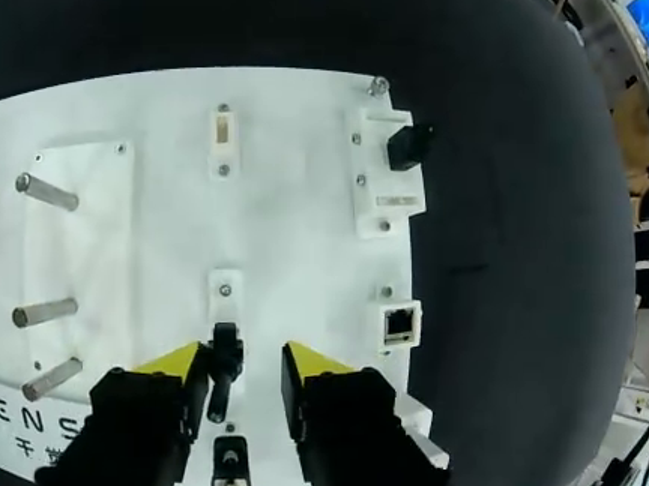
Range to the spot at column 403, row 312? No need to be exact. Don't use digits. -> Fourteen centimetres.
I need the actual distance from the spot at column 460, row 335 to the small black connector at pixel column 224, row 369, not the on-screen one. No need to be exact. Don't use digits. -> Fourteen centimetres.
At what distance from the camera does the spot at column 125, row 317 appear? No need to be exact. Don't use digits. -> Twelve centimetres.
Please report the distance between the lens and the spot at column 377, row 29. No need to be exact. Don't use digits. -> Eighteen centimetres.
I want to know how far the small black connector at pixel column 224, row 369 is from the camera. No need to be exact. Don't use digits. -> Nine centimetres.
